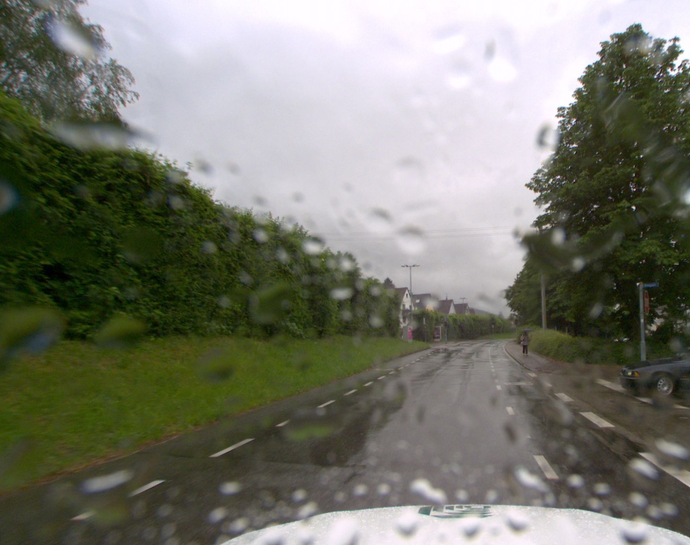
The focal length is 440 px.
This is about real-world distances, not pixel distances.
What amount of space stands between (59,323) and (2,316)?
1304 millimetres

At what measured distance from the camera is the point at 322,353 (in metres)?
20.1

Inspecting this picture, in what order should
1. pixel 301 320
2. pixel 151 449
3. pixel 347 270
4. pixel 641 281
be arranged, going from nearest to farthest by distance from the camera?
1. pixel 151 449
2. pixel 641 281
3. pixel 301 320
4. pixel 347 270

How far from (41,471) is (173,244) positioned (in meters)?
7.70

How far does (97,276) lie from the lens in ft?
35.5

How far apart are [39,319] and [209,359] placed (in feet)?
13.2

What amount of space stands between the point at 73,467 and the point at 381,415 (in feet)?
15.1

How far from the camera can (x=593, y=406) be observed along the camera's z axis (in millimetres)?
8027

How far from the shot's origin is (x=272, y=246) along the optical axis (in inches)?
760

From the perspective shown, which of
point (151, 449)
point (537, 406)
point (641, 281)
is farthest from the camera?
point (641, 281)

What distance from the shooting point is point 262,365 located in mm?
14090

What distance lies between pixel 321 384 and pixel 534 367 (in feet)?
31.4

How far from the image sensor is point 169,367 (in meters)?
10.8

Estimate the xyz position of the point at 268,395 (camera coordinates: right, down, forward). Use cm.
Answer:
(-180, 302, 1136)

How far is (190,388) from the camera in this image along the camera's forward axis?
10.2 meters

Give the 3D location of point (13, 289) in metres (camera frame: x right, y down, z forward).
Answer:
(-5.50, 0.42, 9.23)

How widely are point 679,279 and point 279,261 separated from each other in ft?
53.6

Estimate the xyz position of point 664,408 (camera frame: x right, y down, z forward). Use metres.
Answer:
(6.28, 2.58, 7.34)

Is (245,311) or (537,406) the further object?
(245,311)

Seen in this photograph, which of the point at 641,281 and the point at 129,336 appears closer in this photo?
the point at 129,336

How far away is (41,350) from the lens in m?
9.33

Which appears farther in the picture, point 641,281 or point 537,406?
point 641,281

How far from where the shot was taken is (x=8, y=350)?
8777 millimetres
